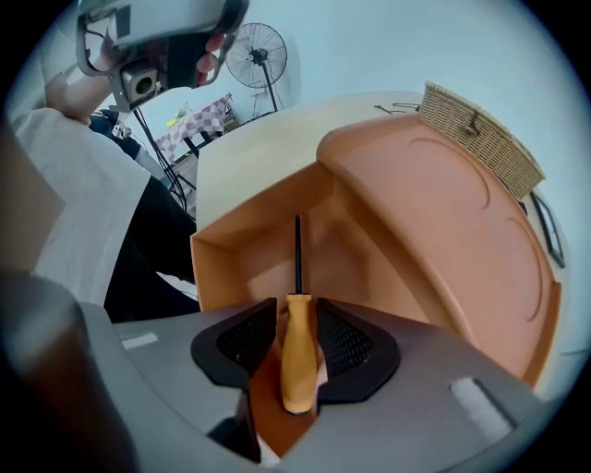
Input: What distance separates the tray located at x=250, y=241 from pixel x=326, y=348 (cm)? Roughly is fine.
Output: About 12 cm apart.
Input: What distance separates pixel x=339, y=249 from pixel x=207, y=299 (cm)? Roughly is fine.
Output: About 11 cm apart.
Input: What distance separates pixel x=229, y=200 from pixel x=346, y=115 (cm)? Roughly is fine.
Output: About 31 cm apart.
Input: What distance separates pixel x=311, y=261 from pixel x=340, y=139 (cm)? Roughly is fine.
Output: About 10 cm apart.
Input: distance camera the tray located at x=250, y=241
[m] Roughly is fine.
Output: It's roughly 0.14 m from the lens.
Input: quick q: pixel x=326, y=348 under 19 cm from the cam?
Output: Yes.
